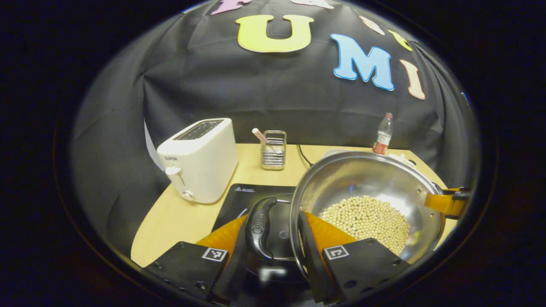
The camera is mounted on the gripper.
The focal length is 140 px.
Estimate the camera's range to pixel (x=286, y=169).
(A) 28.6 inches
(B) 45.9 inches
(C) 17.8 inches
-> C
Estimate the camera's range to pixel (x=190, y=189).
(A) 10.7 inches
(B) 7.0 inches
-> A
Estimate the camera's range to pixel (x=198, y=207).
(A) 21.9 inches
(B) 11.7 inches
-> B
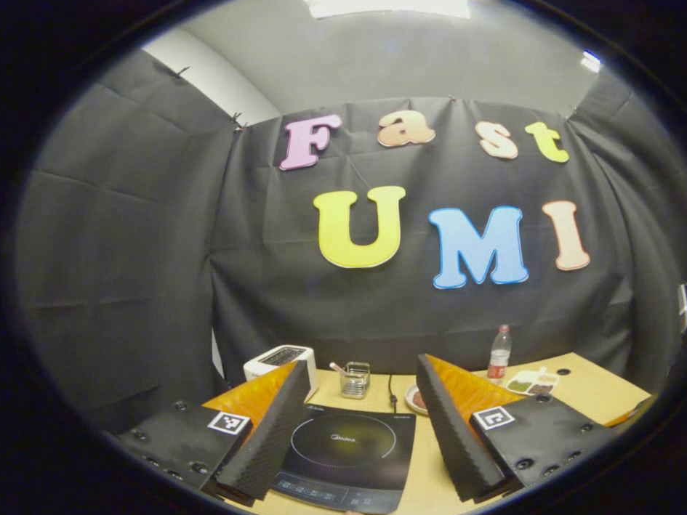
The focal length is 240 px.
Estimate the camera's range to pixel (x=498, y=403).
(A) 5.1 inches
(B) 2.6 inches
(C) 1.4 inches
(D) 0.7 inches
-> B
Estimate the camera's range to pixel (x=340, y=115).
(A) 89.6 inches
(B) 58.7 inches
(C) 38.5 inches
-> C
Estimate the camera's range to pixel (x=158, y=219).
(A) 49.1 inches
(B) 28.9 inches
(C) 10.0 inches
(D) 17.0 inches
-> B
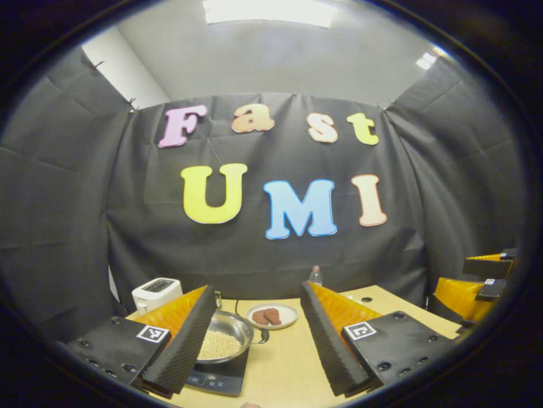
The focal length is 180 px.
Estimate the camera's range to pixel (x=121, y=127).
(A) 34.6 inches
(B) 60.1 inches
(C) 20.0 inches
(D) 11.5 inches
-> A
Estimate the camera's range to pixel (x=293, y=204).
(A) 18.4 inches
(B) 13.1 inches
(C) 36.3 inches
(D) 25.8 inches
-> C
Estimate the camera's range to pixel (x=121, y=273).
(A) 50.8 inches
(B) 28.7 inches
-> B
